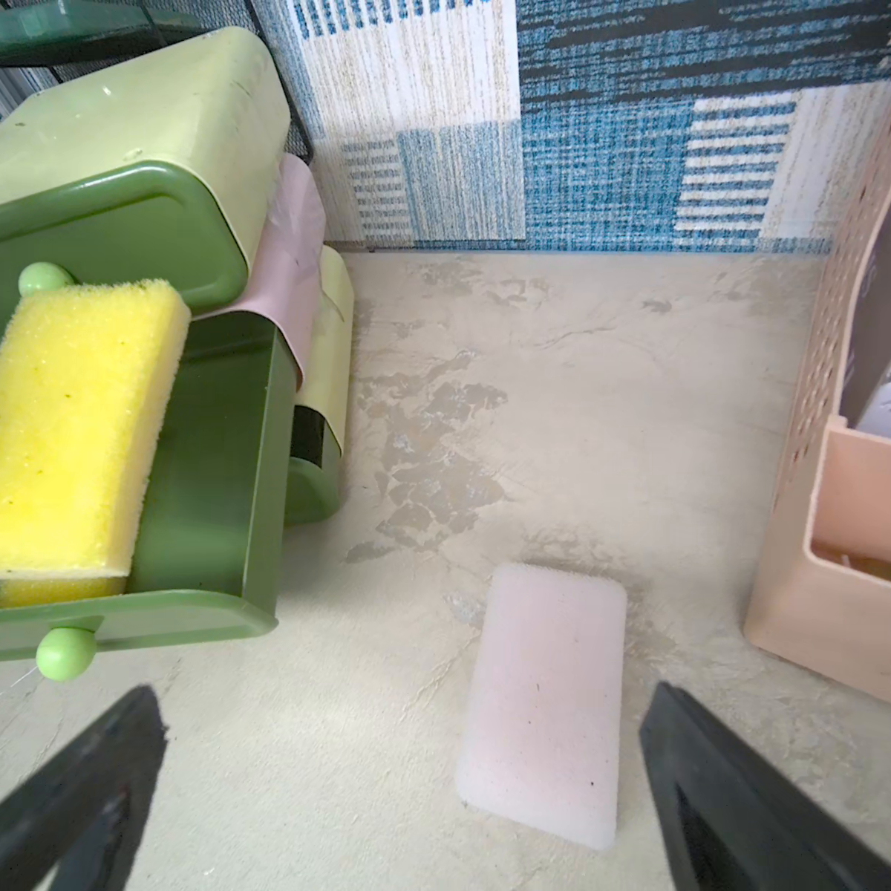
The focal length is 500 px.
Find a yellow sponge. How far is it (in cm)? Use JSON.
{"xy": [36, 508], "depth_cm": 17.7}
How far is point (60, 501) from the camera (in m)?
0.177
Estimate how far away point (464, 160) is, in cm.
50.6
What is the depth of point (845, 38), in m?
0.346
